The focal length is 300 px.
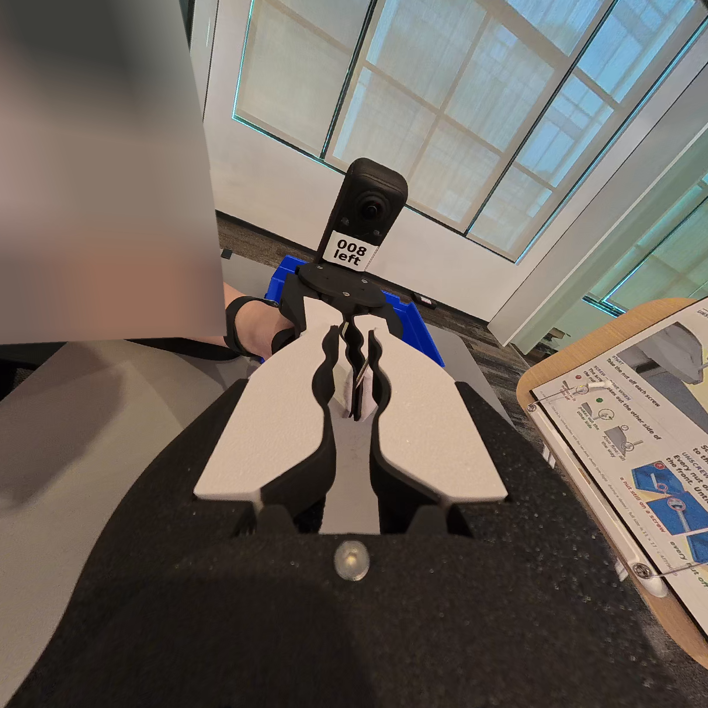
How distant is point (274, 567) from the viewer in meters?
0.05

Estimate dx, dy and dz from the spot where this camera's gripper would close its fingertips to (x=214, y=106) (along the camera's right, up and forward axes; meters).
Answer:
(-1.028, 1.820, 2.053)

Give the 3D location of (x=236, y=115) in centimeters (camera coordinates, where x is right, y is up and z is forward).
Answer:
(-89.6, 182.8, 227.4)

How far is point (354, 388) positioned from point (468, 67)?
10.397 ft

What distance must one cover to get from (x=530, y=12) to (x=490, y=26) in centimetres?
28.6

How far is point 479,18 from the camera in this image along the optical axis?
210.6 centimetres

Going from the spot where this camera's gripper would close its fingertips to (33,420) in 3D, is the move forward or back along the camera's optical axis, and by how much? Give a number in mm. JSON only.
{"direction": "forward", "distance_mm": 134}

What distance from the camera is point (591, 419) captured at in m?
0.37

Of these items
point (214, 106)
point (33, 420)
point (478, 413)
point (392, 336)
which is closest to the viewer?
point (478, 413)

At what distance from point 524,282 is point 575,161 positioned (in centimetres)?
114.6

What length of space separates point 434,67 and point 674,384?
292.0cm

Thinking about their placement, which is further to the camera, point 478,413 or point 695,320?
point 695,320

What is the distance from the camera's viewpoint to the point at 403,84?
7.474 feet

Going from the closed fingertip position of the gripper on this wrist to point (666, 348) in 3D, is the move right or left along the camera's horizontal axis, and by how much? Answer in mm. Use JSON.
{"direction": "right", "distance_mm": 372}

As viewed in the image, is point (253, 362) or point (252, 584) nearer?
point (252, 584)

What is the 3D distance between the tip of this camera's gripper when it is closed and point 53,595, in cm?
28.0

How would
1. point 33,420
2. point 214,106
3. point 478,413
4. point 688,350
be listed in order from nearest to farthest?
1. point 478,413
2. point 33,420
3. point 688,350
4. point 214,106

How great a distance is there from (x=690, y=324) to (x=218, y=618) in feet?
1.71

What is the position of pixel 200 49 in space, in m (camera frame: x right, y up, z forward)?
(-0.960, 1.900, 1.852)

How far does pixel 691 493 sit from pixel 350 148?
2907 mm

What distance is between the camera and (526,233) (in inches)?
121.61

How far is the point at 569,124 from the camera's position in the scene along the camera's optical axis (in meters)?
2.55

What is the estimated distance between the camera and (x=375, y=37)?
2.11 m

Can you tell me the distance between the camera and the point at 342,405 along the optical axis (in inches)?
5.82

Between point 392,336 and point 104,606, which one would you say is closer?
point 104,606

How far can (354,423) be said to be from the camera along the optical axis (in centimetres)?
44.6

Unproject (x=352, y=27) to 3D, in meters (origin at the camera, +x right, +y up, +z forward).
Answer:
(-0.012, 2.268, 2.063)
